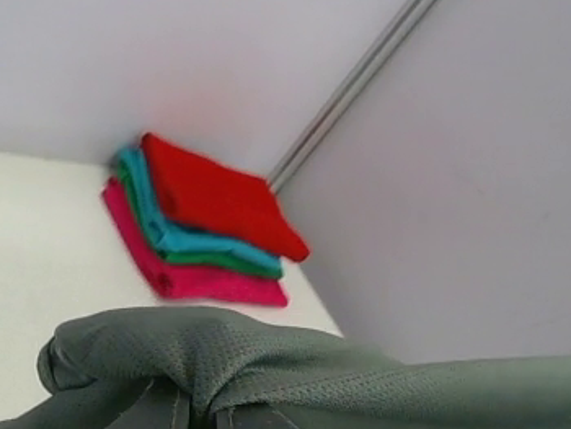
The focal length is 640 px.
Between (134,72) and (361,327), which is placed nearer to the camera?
(134,72)

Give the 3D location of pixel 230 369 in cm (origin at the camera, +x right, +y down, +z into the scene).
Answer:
(-1.0, 2.8, 11.4)

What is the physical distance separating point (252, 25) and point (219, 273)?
0.348 meters

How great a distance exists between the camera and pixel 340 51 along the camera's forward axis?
106.1cm

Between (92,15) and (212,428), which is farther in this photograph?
(92,15)

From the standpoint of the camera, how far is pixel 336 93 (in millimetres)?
1129

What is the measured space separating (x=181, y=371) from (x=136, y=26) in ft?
2.546

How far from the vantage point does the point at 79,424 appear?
132mm

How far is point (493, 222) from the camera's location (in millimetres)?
951

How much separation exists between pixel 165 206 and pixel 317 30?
0.366 metres

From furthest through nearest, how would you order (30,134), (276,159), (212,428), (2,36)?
1. (276,159)
2. (30,134)
3. (2,36)
4. (212,428)

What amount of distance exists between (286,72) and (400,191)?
260mm

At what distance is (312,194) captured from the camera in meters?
1.173

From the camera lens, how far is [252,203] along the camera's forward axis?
3.205 feet

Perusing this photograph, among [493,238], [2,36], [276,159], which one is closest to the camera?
[2,36]

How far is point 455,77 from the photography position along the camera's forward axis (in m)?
1.014

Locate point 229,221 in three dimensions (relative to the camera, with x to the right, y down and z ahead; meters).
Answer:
(-0.078, 0.010, 0.878)

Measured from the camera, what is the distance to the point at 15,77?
0.779m

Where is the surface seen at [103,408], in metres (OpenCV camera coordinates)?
(-0.039, 0.042, 0.132)

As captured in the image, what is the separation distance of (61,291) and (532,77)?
0.690 m

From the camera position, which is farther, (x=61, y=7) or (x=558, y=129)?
(x=558, y=129)

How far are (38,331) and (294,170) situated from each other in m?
0.645

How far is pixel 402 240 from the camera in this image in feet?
3.429
